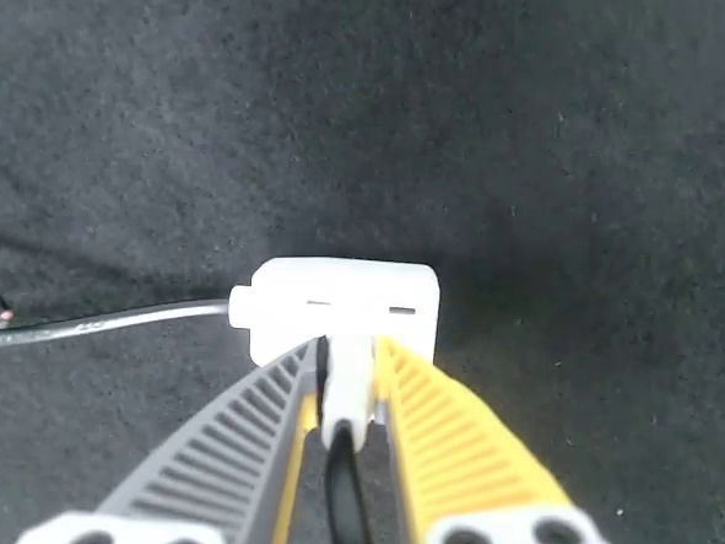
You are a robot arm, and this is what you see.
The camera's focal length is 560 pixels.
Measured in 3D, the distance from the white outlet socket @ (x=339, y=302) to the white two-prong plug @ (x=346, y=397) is 37 mm.
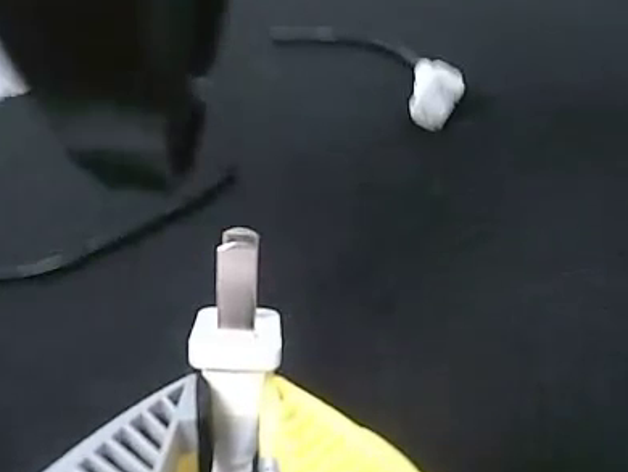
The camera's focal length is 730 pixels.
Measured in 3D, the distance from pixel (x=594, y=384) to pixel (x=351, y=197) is 124 mm.
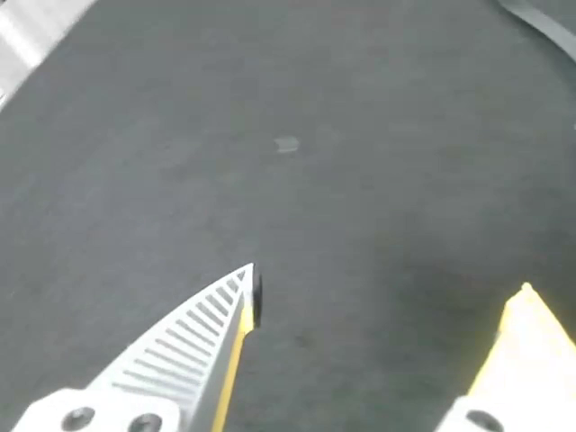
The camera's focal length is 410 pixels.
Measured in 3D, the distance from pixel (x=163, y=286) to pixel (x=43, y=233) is 82 mm.
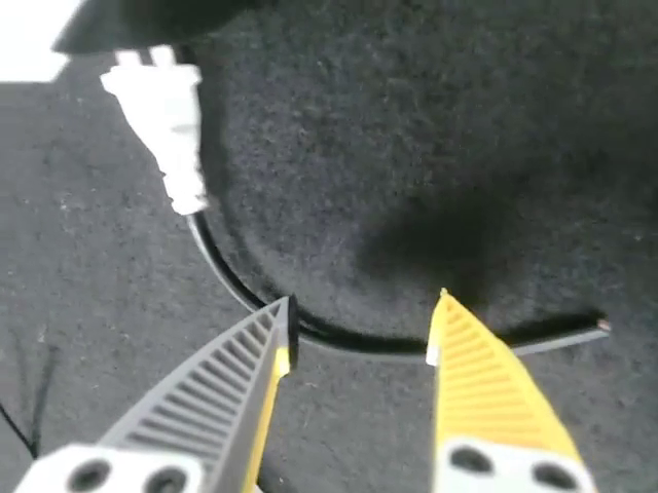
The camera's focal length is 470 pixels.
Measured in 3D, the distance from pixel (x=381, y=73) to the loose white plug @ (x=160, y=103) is 62 mm.
